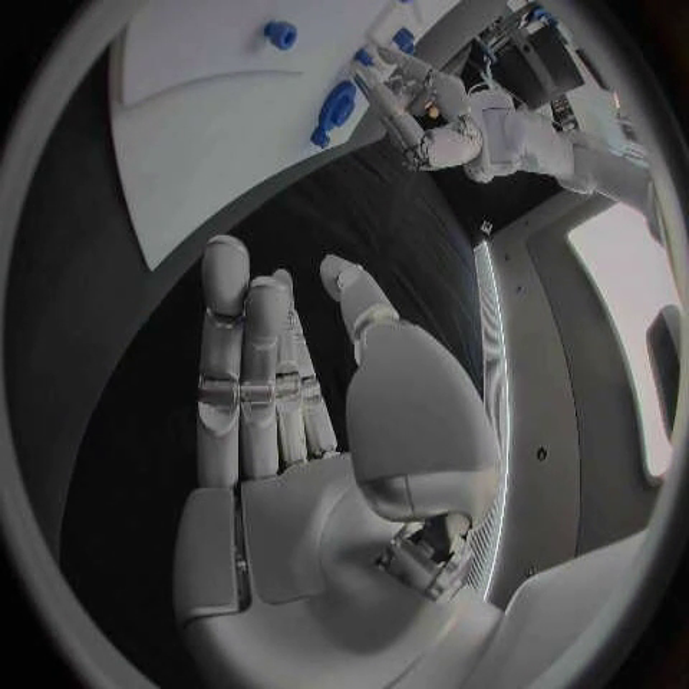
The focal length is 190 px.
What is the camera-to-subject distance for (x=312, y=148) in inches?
9.15

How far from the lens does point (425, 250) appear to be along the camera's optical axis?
145.5cm

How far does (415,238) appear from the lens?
4.550ft

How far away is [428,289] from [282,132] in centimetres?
138.6

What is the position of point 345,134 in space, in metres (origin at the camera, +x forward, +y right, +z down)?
(0.292, 0.012, -0.326)

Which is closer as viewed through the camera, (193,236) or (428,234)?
(193,236)

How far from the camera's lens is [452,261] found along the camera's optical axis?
1.828 m

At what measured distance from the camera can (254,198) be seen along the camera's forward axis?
0.237 m

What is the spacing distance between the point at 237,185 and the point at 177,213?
7.4 cm

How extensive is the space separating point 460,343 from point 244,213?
5.716 ft

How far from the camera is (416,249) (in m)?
1.360

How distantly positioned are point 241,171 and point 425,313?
1.277m

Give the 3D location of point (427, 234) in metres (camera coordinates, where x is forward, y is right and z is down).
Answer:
(1.554, 0.798, -0.798)

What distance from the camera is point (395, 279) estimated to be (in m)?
1.101

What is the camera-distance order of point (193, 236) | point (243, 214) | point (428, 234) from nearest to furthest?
point (193, 236) → point (243, 214) → point (428, 234)

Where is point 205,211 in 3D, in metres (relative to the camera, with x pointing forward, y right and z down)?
(0.144, -0.127, -0.102)

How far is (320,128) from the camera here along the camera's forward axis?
19.1cm

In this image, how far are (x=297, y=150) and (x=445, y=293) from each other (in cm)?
164.5

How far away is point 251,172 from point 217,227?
7.5 cm

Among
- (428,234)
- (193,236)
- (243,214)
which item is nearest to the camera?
(193,236)

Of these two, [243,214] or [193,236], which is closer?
[193,236]

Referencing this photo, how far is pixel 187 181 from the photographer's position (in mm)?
99
